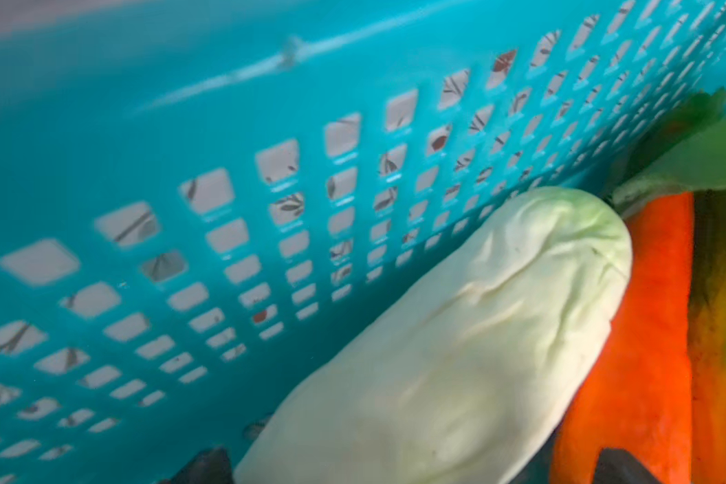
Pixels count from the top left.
Drawing a vertical line through the white vegetable at x=434, y=358, how many of the carrot at x=643, y=346 and the white vegetable at x=434, y=358 lie strictly to its right in the picture: none or one? -> One.
Would a gripper nudging the carrot at x=643, y=346 straight to the image's vertical midline push it right or left? -> Left.
